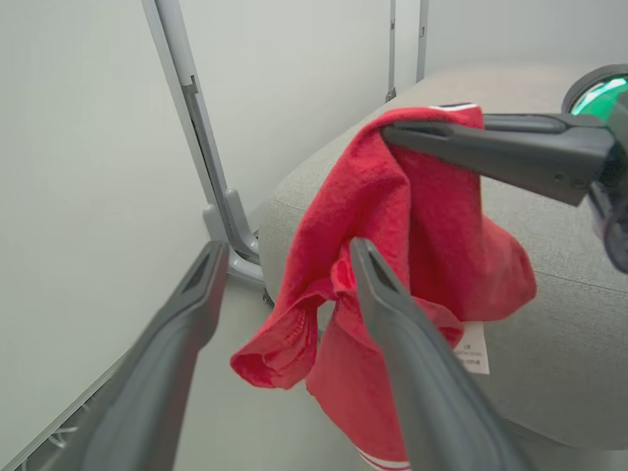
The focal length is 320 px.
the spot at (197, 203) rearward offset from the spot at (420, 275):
507 mm
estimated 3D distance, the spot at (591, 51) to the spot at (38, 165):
1415 mm
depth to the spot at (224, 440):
539 mm
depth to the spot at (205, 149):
667 mm
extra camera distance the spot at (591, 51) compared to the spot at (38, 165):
534 mm
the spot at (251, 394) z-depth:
599 mm
